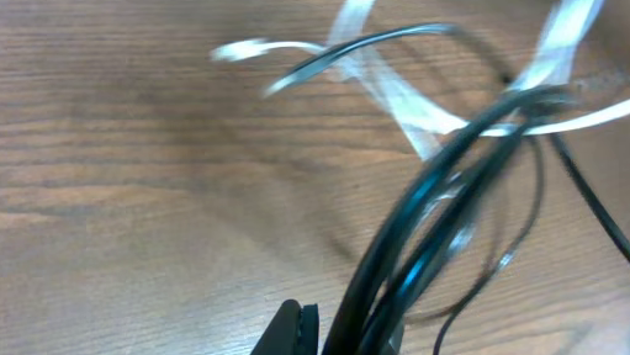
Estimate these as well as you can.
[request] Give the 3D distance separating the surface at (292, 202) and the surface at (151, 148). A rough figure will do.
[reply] about 11 cm
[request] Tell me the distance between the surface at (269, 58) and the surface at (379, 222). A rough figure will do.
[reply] about 16 cm
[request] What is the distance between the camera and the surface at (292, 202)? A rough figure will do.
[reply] about 31 cm
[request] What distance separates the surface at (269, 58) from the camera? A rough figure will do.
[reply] about 33 cm
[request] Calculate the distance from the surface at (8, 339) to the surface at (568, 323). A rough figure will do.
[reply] about 43 cm
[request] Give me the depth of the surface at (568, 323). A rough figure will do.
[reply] about 34 cm
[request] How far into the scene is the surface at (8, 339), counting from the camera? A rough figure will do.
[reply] about 25 cm
